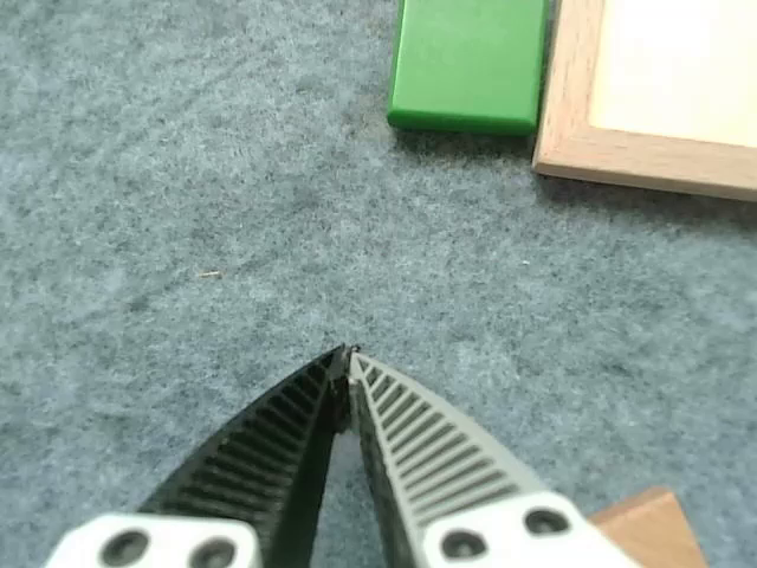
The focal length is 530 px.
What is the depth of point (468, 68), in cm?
12.5
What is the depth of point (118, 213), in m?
0.14
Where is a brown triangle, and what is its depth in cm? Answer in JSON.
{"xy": [645, 525], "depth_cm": 11.3}
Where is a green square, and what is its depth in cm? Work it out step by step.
Location: (470, 62)
Endpoints: (393, 60), (543, 69)
Span in the image = sqrt((543 - 393)^2 + (69 - 60)^2) = 150 px
Physical span ≈ 3.5 cm
Distance = focal length * physical span / span in the image = 530 * 3.5 / 150 = 12.4 cm
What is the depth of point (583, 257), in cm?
12.8
